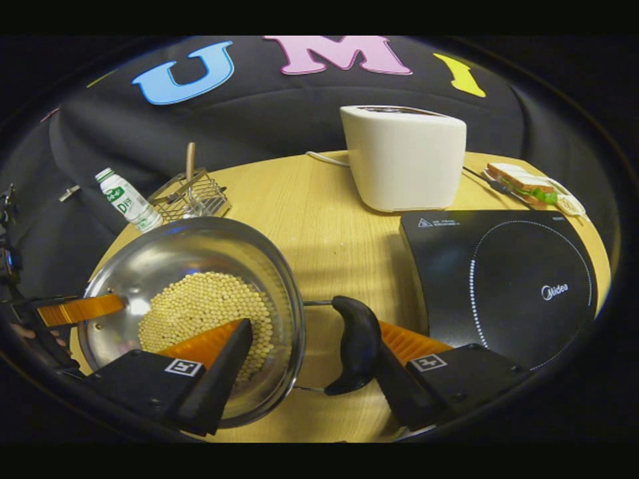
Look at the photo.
Question: Point (200, 275) from the pot at (192, 299), distance?
Answer: 3.4 centimetres

Question: what depth is point (418, 265) at
Answer: 15.2 centimetres

Question: Tell me the distance between point (426, 225) and point (405, 214).
Answer: 2.8 centimetres

Question: Say how far point (418, 265) is from point (432, 195).
Answer: 13.1 centimetres

Question: Find how much deeper point (245, 307) is than point (411, 338) in this image.
Answer: 7.3 centimetres

Question: which is deeper point (426, 225) or point (432, 195)
Answer: point (432, 195)

Question: Estimate the distance between the camera and the pot at (192, 299).
Answer: 18.0 centimetres

Question: Compute the norm of the vector from point (411, 338) to point (245, 307).
Answer: 14.7 centimetres

